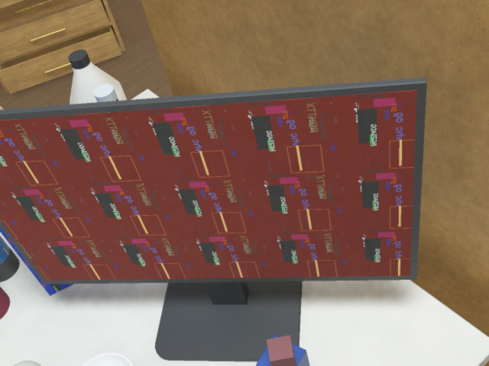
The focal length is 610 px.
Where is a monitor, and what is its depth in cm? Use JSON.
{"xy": [220, 201], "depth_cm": 74.1}
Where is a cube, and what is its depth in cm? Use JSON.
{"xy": [281, 351], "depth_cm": 68.4}
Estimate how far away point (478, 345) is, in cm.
84.0
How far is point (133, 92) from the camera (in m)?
2.647
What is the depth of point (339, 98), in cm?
60.1
